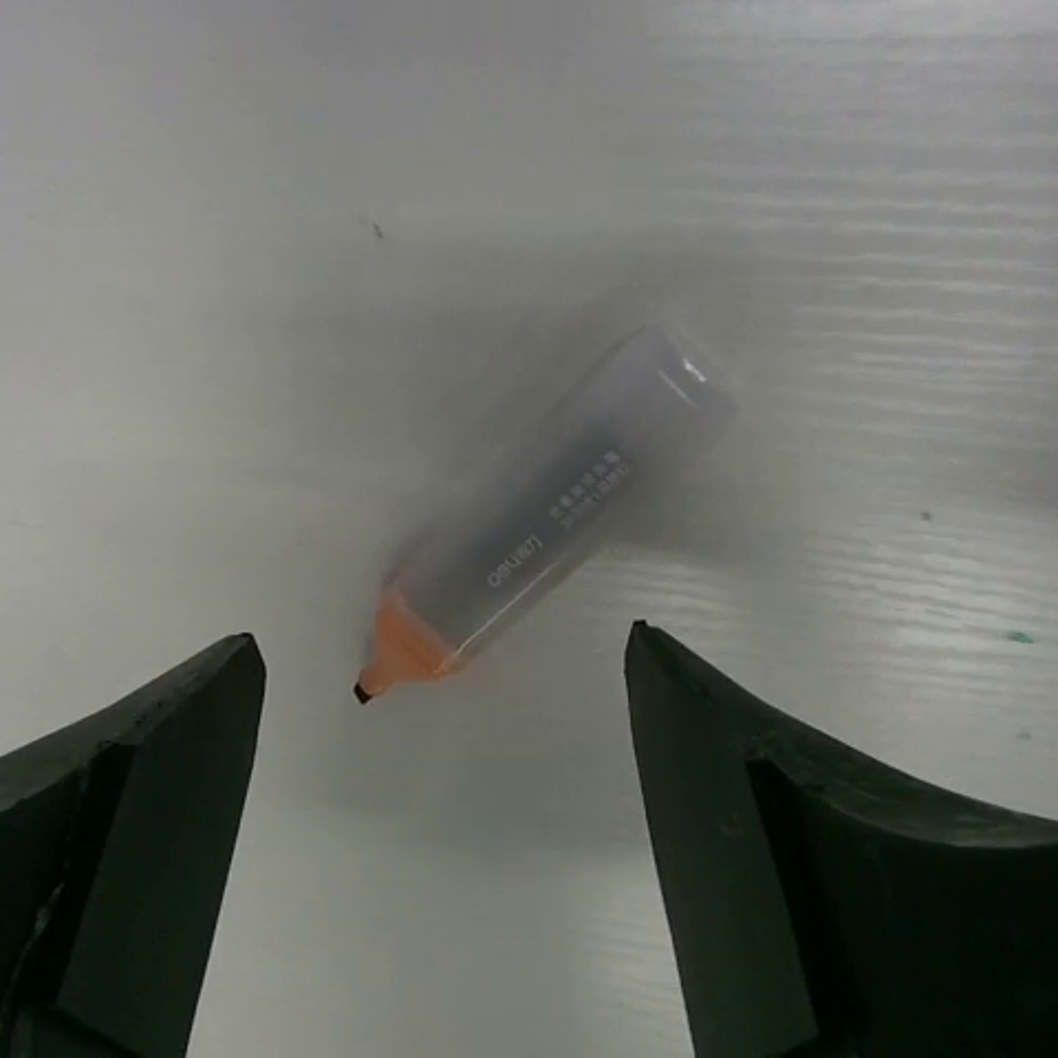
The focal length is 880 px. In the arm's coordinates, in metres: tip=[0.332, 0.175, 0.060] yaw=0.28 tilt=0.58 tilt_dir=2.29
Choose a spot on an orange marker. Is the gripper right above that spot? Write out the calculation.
Orange marker: pixel (653, 402)
Going straight down, the gripper lands at: (486, 582)
Offset right in the picture ≈ 0.030 m
Offset up in the picture ≈ 0.037 m
Picture right, in the arm's axes = (cos(yaw), sin(yaw)) = (cos(0.28), sin(0.28)) = (0.961, 0.276)
Picture up, in the arm's axes = (-sin(yaw), cos(yaw)) = (-0.276, 0.961)
Move = offset right · picture right + offset up · picture up = 0.030 · (0.961, 0.276) + 0.037 · (-0.276, 0.961) = (0.019, 0.044) m
Goal = tip + move = (0.332, 0.175) + (0.019, 0.044) = (0.351, 0.219) m
Distance to move = √(0.019² + 0.044²) = 0.048 m
Lined up (within 0.02 m)? 0.048 ≥ 0.02, so no
